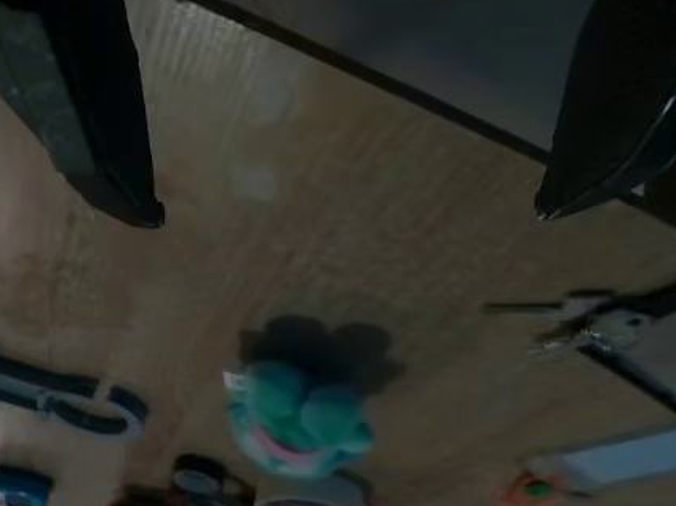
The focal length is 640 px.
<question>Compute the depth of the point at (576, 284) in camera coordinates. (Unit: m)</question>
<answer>0.290 m</answer>
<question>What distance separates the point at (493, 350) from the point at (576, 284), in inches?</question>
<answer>2.5 in</answer>
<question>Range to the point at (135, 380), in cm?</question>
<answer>39.7 cm</answer>
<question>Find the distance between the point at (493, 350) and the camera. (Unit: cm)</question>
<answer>33.4 cm</answer>
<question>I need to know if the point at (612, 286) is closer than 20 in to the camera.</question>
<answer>yes</answer>
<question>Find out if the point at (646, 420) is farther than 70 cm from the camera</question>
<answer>no</answer>
